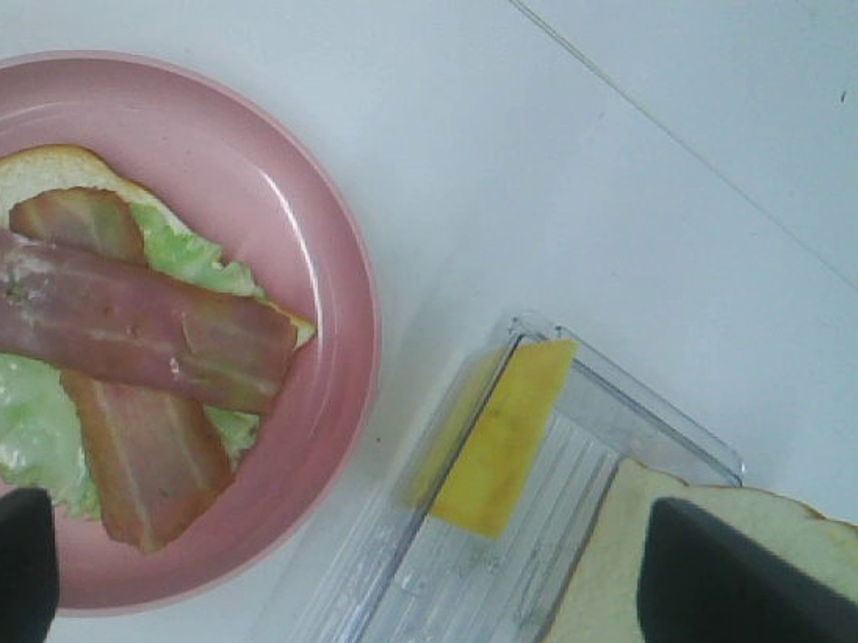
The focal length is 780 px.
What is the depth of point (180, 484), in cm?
28.9
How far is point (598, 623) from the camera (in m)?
0.34
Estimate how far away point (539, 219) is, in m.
0.38
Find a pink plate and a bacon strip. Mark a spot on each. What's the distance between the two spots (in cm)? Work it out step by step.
Pink plate: at (174, 132), depth ≈ 31.8 cm
Bacon strip: at (63, 305), depth ≈ 27.6 cm
Gap in the image plane ≈ 7.8 cm
Depth gap = 31.8 - 27.6 = 4.2 cm
Distance = √(gap in the image plane² + depth gap²) = √(7.8² + 4.2²) = 8.9 cm
